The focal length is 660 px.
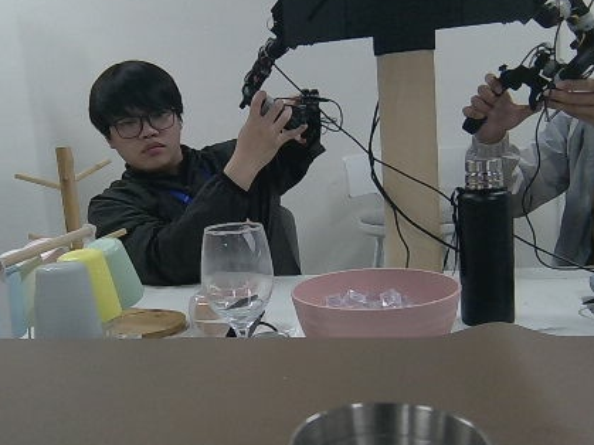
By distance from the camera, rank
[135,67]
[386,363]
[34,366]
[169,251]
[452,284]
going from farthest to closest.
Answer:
[135,67] > [169,251] > [452,284] > [34,366] > [386,363]

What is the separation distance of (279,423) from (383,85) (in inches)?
32.25

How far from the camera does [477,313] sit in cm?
91.5

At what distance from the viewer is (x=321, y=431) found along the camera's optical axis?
0.574 feet

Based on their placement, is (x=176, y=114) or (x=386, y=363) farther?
(x=176, y=114)

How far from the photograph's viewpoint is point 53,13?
2538 millimetres

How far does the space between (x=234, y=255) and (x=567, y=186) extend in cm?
109.8

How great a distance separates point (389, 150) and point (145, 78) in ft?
1.766

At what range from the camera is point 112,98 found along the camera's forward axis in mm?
1334

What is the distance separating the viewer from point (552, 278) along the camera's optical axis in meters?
1.154

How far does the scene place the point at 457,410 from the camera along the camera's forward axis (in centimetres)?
43.5

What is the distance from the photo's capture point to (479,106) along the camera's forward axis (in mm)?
1233

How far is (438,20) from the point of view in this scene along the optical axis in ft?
3.644

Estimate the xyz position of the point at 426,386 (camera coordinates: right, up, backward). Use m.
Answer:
(0.092, -0.117, -0.475)

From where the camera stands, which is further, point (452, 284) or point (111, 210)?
point (111, 210)

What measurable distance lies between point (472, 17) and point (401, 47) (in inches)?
4.60

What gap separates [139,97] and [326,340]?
90.7 cm

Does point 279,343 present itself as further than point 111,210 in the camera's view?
No

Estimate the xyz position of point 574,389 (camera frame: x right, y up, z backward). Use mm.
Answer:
(188, -113, -460)

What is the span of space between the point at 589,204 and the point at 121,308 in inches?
42.02

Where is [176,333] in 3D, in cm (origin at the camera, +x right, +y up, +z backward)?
(-18.1, -16.8, -97.5)

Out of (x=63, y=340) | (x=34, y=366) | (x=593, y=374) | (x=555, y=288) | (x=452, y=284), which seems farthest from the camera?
(x=555, y=288)

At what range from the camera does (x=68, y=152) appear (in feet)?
3.321
